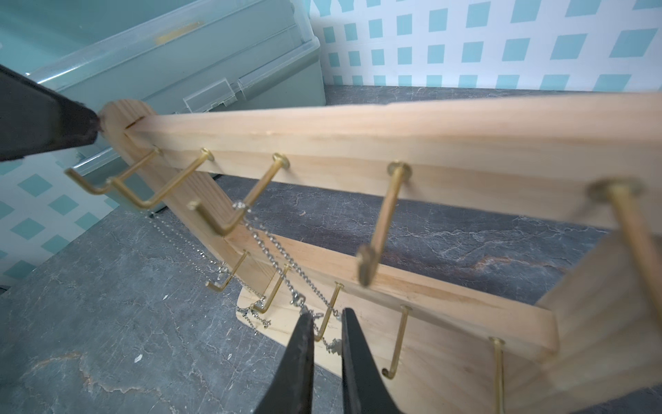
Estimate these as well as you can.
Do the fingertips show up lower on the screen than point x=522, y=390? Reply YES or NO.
NO.
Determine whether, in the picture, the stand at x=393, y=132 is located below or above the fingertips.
Above.
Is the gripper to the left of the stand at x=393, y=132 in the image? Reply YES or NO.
YES.
